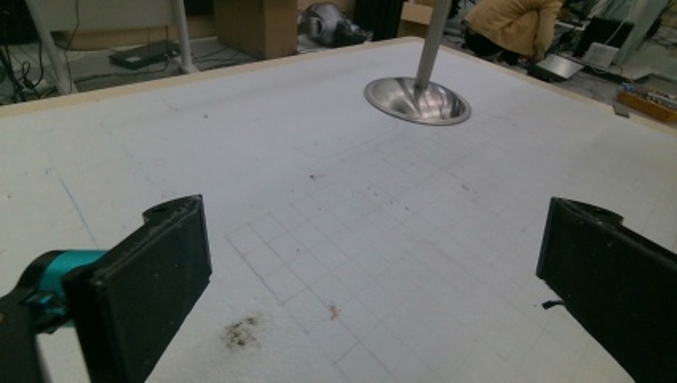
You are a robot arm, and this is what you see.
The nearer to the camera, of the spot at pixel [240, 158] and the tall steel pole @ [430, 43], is the spot at pixel [240, 158].
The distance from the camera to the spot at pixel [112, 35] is 1984 millimetres.
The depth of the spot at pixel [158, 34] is 2093 millimetres.
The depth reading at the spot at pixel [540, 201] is 338 millimetres.
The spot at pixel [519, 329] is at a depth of 220 millimetres.
